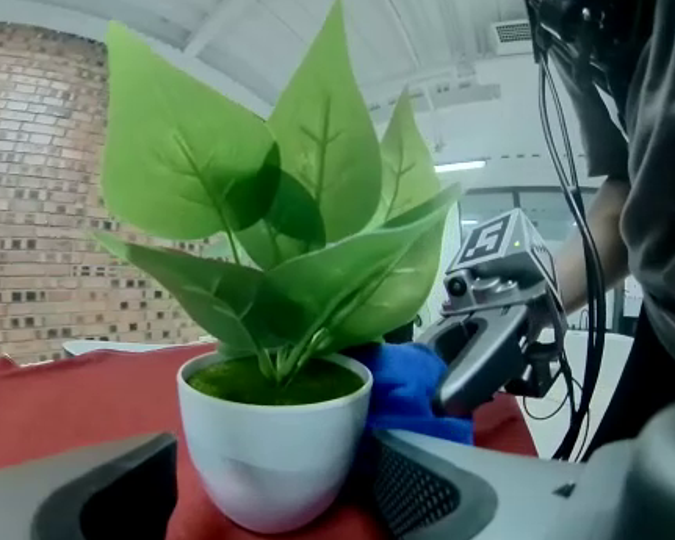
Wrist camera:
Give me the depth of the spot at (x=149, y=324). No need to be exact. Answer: 118 cm.
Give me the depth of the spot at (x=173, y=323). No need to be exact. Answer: 133 cm.
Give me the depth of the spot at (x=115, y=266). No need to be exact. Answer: 103 cm.
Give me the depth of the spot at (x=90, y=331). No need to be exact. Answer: 84 cm.
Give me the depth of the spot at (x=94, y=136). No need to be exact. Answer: 94 cm.
